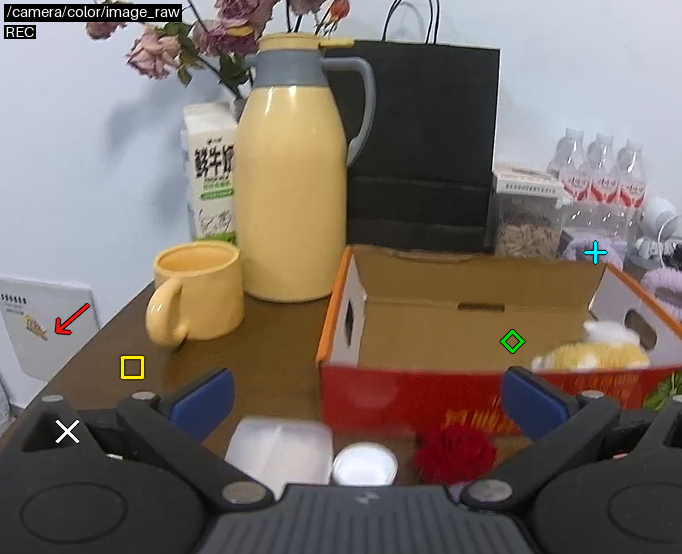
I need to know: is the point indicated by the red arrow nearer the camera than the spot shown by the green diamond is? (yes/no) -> no
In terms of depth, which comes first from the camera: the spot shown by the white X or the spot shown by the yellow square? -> the spot shown by the white X
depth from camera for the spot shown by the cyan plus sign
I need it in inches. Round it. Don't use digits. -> nineteen inches
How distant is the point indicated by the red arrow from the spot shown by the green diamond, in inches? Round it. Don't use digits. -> forty-two inches
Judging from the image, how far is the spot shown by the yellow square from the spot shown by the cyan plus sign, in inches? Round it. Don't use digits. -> twenty-three inches
